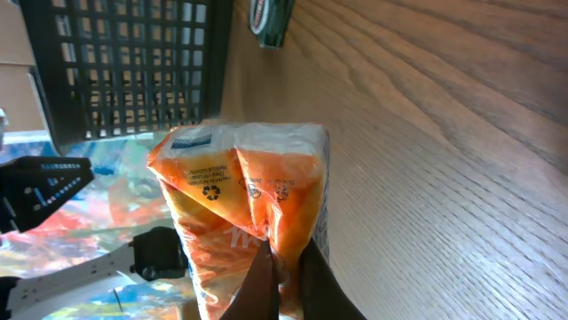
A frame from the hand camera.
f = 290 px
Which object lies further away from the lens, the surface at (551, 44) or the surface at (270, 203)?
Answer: surface at (551, 44)
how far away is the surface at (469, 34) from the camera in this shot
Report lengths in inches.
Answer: 5.8
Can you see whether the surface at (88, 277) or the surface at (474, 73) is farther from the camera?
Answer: surface at (88, 277)
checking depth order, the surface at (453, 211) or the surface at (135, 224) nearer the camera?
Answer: surface at (453, 211)
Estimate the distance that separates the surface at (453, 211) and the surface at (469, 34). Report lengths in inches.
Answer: 3.7
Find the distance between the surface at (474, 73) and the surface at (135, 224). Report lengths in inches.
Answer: 50.0
